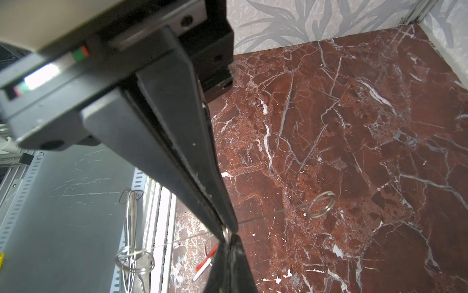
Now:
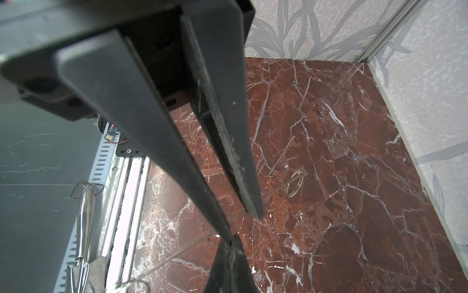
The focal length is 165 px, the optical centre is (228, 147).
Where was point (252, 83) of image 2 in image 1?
[273, 75]
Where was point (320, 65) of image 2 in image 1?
[353, 39]
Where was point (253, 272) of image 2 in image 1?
[289, 275]
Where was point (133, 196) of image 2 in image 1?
[168, 200]
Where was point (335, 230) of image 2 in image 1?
[388, 229]
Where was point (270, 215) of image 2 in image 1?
[304, 214]
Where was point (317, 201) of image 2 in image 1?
[362, 196]
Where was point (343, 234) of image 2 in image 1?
[401, 235]
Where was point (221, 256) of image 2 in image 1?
on the gripper
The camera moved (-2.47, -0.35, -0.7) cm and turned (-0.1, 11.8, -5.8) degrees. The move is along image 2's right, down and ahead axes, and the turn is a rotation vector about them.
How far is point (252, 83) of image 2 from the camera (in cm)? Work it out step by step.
Match in image 1: (273, 75)
Lens distortion: small
Corrected for the turn = (273, 75) rotated by (0.1, -11.8, 5.8) degrees = (245, 80)
Parallax in x = 245 − 252 = -7 px, too small to triangulate
Depth ≈ 52.8 cm
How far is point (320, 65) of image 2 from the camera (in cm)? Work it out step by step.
Match in image 1: (353, 39)
Lens distortion: small, but non-square pixels can throw off triangulation
Depth ≈ 57.9 cm
